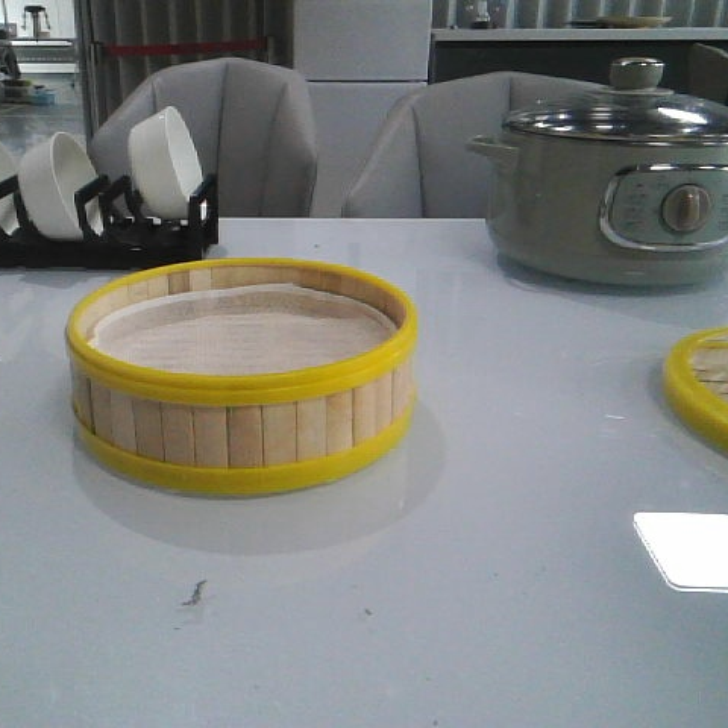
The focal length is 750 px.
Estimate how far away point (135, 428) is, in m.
0.401
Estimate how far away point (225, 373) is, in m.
0.477
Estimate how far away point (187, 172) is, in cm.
82.8
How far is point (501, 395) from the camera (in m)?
0.512
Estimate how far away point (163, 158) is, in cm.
71.9
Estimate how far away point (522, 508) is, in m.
0.395
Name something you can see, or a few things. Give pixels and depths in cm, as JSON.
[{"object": "yellow woven bamboo steamer lid", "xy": [724, 381], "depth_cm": 47.1}, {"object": "white steamer liner paper", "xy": [237, 329], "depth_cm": 54.6}, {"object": "green electric cooking pot", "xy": [674, 210], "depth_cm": 62.4}, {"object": "black dish rack", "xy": [106, 237], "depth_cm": 75.5}, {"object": "glass pot lid", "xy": [636, 105], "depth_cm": 69.8}]
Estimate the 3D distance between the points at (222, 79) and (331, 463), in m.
1.360
